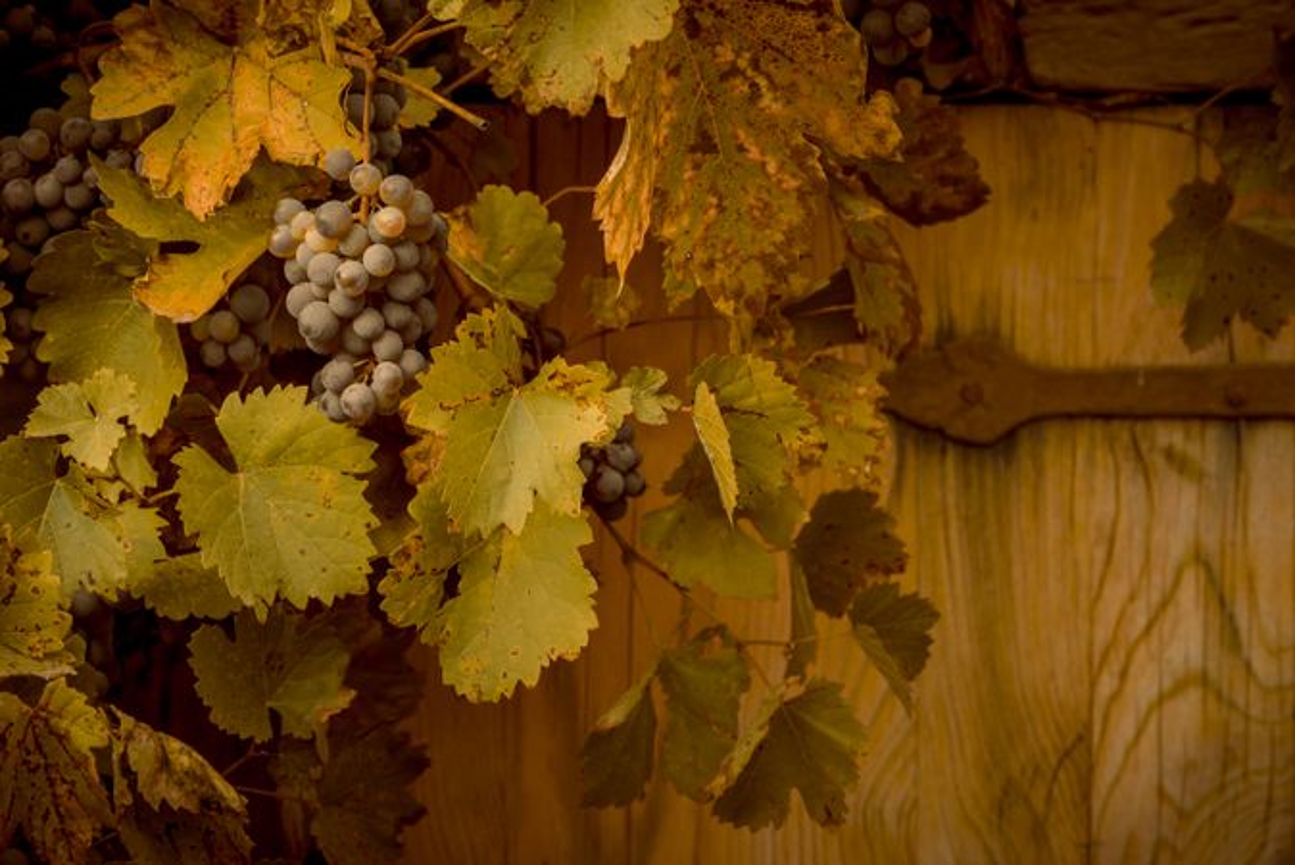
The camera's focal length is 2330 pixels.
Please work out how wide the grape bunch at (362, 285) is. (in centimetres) 6.1cm.
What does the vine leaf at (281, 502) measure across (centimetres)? 8.2cm.
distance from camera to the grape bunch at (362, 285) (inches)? 38.0in.
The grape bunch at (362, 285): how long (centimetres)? 10.9cm.
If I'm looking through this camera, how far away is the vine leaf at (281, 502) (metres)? 0.995m.
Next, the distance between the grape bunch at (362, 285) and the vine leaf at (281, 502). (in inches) 4.0in.
